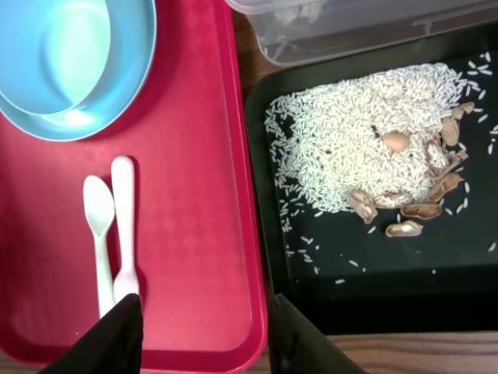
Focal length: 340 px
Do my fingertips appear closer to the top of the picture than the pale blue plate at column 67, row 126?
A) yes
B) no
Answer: B
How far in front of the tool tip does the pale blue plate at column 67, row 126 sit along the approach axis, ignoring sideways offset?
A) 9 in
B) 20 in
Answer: A
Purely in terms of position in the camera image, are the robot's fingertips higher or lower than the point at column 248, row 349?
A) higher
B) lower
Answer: A
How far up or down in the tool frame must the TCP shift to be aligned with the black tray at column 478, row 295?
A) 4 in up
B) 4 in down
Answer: B
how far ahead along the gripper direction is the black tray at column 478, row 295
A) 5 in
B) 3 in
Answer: A
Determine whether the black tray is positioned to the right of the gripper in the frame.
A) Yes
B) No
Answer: A
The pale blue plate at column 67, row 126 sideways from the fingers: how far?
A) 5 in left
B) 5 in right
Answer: A
